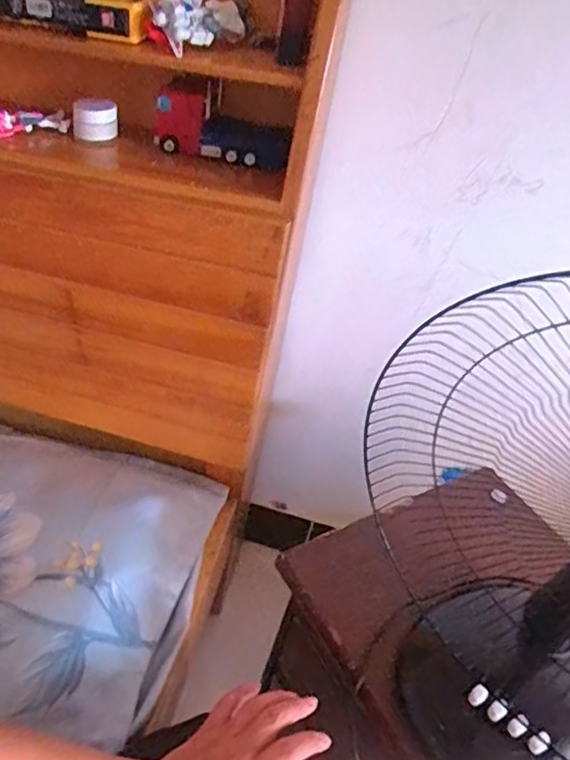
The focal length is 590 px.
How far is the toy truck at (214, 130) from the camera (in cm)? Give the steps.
Endpoints: (154, 110), (292, 134)
Physical span ≈ 16.0 cm
Span in pixels = √((292 − 154)² + (134 − 110)²) = 140 px
Depth = focal length × physical span / span in pixels = 590 × 16.0 / 140 = 67.4 cm
